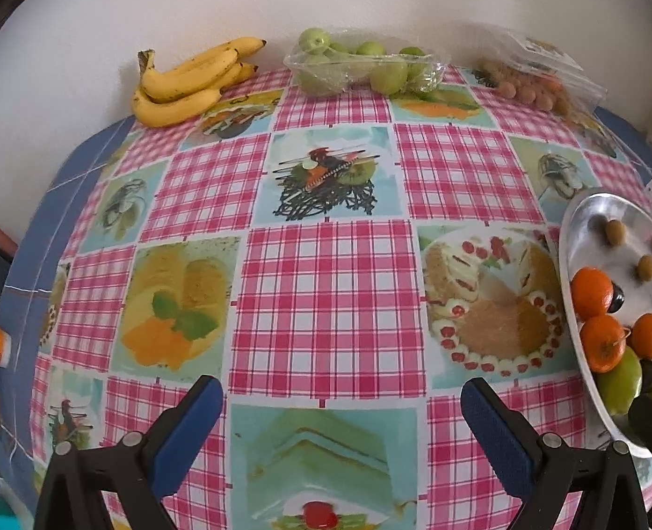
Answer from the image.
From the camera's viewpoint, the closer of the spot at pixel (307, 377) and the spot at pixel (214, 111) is the spot at pixel (307, 377).
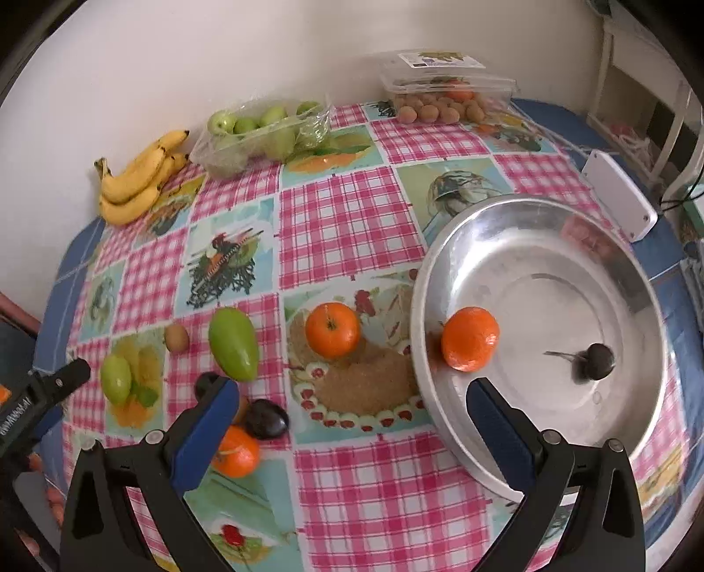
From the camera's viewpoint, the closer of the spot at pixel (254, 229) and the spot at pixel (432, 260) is the spot at pixel (432, 260).
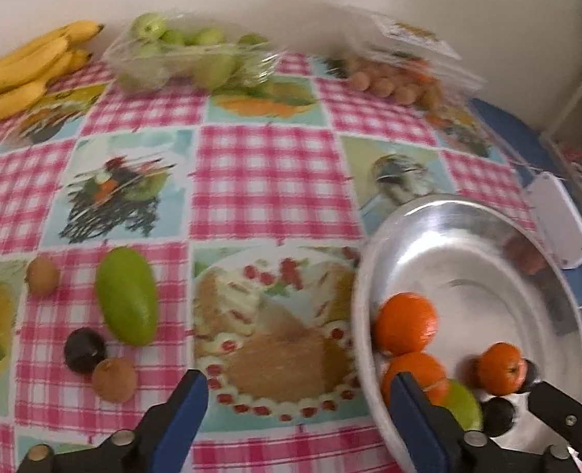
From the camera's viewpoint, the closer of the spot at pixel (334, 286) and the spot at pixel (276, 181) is the spot at pixel (334, 286).
